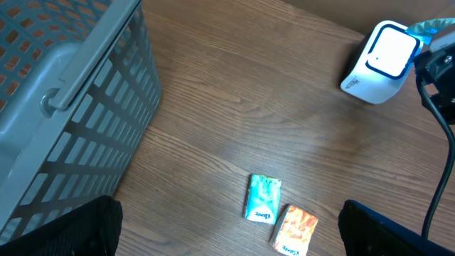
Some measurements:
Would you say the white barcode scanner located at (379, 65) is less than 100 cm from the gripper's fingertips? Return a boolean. True
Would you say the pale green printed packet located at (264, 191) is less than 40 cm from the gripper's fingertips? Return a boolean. True
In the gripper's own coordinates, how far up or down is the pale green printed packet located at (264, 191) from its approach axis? 19.3 cm down
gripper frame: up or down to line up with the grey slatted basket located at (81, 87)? Up
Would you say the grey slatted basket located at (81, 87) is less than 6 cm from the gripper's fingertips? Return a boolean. False
